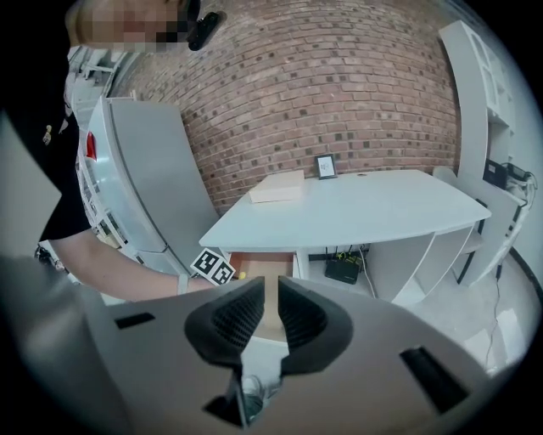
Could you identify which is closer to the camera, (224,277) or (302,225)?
(224,277)

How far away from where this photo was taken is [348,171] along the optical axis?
0.73 metres

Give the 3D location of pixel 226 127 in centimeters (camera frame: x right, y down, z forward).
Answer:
(-29.4, -57.0, 73.0)

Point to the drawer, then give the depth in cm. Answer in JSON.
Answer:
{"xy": [260, 265], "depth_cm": 56.0}

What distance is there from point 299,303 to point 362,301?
43mm

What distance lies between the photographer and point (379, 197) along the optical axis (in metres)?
0.41

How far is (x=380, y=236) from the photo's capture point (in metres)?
0.26

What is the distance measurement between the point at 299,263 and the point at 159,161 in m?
0.87

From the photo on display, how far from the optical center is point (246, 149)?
2.593 ft

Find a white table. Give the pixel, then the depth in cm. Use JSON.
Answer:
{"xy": [357, 209], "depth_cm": 38.6}

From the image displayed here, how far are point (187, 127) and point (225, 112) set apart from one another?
1.099 ft

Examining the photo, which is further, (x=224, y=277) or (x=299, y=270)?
(x=299, y=270)

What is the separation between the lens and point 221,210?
42.54 inches

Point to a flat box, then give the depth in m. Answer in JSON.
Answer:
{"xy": [276, 189], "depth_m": 0.556}

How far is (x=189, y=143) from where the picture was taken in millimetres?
822

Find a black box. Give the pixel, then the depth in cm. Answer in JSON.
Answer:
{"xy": [344, 270], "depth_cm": 90.4}

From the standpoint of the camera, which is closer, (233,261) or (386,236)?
(386,236)

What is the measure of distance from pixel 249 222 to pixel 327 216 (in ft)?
0.93

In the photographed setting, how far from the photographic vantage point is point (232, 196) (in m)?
0.99

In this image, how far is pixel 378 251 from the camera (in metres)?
0.70

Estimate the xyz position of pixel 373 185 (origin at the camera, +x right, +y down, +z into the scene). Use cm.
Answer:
(49.0, -13.2, 50.7)
